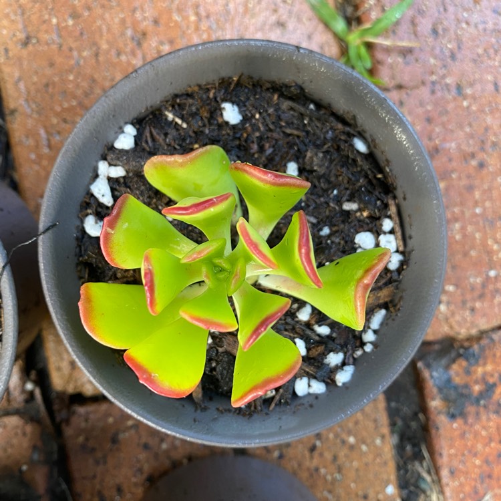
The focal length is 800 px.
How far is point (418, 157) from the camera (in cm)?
20.1
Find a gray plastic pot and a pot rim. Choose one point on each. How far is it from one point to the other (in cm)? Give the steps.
Gray plastic pot: at (386, 150), depth ~ 20.8 cm
Pot rim: at (219, 56), depth ~ 20.2 cm
Difference across the image ~ 4.9 cm
Depth difference = 20.8 - 20.2 = 0.6 cm
Distance = sqrt(difference across the image**2 + depth difference**2) = sqrt(4.9**2 + 0.6**2) = 4.9 cm
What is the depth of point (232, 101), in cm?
21.1
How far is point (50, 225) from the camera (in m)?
0.194
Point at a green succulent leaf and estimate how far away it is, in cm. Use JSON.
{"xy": [339, 286], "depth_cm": 18.6}
